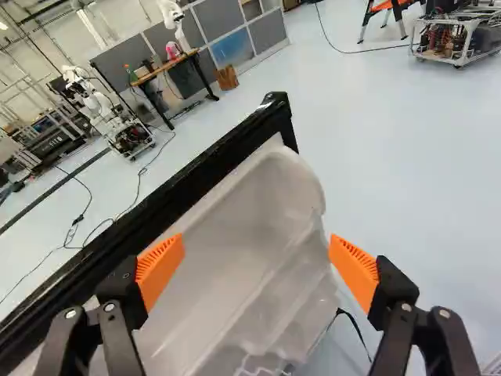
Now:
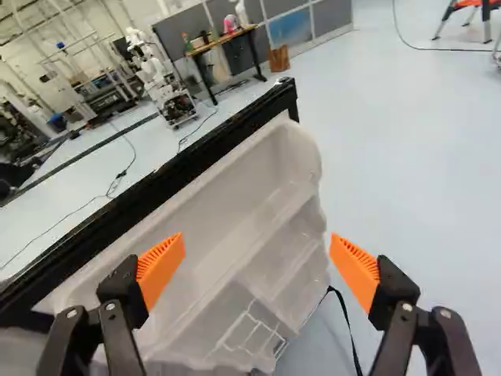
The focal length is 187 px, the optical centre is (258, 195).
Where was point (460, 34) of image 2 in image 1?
[380, 35]
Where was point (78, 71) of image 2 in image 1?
[14, 118]
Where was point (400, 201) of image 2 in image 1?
[362, 190]
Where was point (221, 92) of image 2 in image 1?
[175, 116]
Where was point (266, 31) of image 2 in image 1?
[210, 54]
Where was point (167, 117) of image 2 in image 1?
[121, 150]
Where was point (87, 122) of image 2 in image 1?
[31, 170]
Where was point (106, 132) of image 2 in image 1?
[54, 177]
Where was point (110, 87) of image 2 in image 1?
[53, 128]
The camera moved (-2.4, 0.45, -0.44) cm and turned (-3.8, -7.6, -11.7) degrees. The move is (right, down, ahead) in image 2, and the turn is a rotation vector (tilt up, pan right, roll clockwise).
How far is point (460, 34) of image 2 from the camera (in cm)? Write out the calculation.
Match in image 1: (380, 35)
Lens distortion: too large to triangulate
Estimated depth ≈ 208.0 cm
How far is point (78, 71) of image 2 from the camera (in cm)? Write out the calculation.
Match in image 1: (14, 118)
Lens distortion: too large to triangulate
Estimated depth ≈ 472.1 cm
